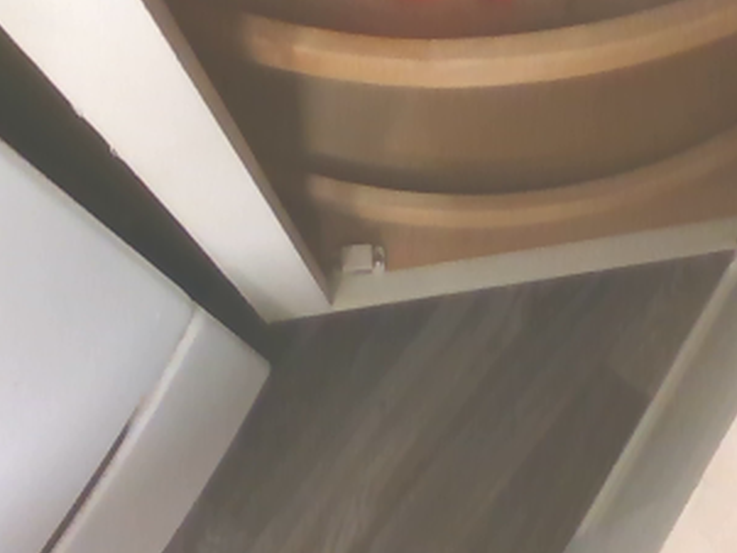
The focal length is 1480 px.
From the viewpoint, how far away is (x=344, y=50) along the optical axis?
0.727 meters

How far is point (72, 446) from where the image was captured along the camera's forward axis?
30.96 inches

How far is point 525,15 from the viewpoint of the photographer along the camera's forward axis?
75.2 cm

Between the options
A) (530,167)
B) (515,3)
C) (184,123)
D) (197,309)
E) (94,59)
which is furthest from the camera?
(530,167)

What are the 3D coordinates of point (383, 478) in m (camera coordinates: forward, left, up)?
(1.144, -0.011, -0.156)

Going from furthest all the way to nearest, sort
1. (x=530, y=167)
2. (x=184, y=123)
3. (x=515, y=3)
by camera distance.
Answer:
(x=530, y=167), (x=515, y=3), (x=184, y=123)

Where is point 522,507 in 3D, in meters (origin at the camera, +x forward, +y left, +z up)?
(1.133, -0.118, -0.178)

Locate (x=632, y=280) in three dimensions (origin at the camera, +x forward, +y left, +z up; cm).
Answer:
(115.5, -20.7, -0.3)

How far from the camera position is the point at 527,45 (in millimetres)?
722

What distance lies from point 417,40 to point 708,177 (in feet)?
1.220

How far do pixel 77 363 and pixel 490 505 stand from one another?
481mm

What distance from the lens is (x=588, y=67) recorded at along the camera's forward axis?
2.402 ft

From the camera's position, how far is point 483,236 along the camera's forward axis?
106.5 cm

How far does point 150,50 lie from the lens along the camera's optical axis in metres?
0.558

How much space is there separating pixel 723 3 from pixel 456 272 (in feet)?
1.273

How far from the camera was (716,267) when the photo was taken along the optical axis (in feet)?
3.767

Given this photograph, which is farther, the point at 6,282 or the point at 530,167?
the point at 530,167

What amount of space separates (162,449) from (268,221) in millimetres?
182

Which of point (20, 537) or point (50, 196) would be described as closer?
point (50, 196)

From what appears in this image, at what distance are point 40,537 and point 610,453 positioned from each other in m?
0.485

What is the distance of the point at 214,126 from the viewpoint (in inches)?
25.81

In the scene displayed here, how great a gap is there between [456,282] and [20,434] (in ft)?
1.410

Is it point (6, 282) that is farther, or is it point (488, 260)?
point (488, 260)
